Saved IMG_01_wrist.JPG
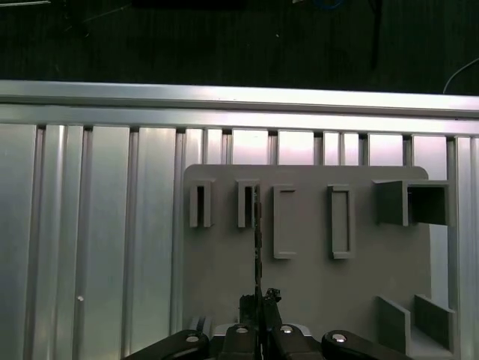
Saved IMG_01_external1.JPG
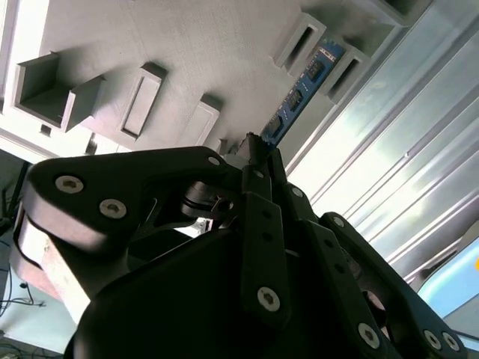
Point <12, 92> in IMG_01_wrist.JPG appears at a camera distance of 24.8 cm.
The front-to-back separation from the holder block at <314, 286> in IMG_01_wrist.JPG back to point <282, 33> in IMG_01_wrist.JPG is 84.9 cm.
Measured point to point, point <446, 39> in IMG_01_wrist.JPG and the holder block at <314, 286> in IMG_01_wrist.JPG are 131.4 cm apart.
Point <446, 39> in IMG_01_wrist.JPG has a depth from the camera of 112.7 cm.
